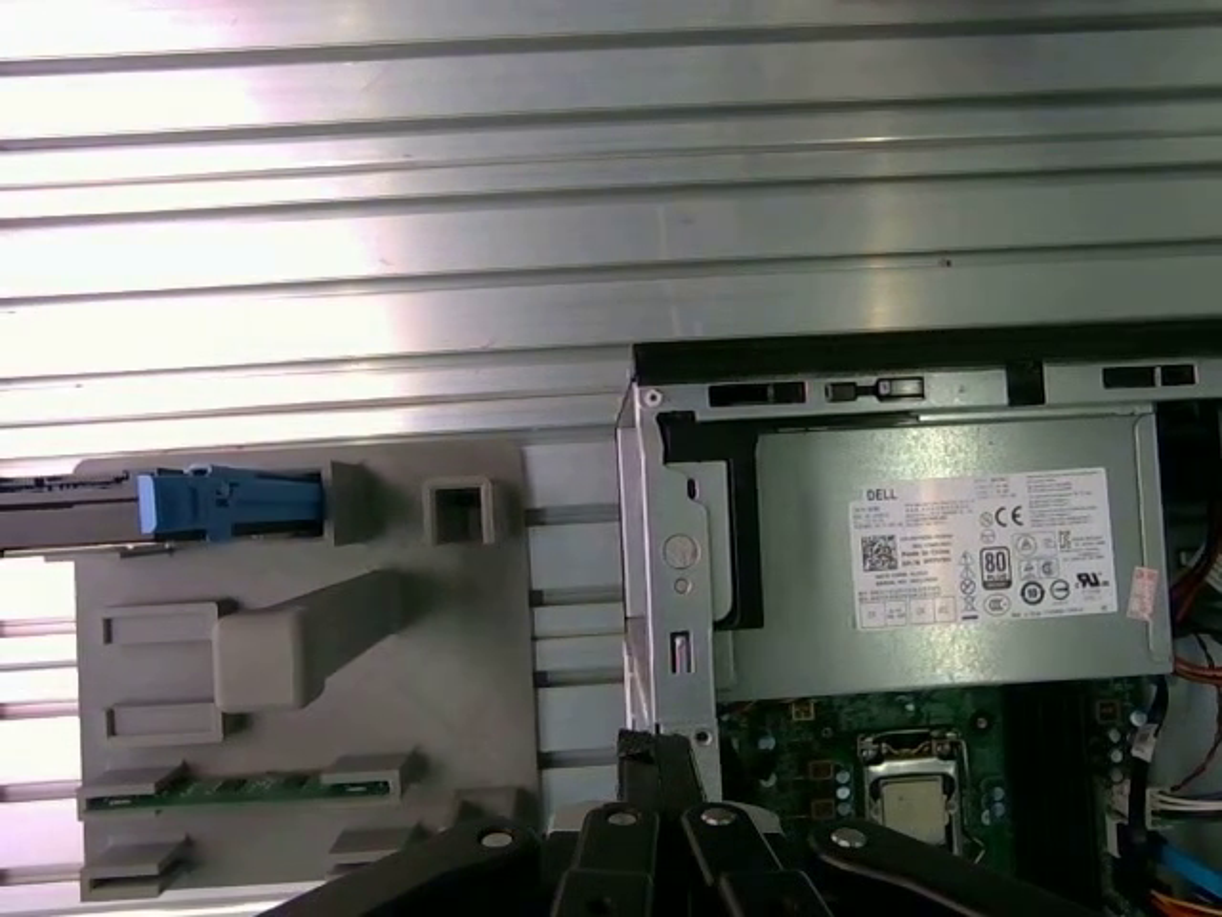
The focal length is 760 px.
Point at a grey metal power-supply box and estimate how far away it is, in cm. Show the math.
Pixel: (965, 553)
Edge pixels: (762, 566), (1160, 539)
Apparent size = √((1160 - 762)² + (566 - 539)²) = 399 px
True size ≈ 11.8 cm
Distance from the camera = focal length × true size / apparent size = 760 × 11.8 / 399 = 22.5 cm
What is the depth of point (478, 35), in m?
0.379
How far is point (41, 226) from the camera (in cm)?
37.3
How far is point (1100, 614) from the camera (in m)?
0.217
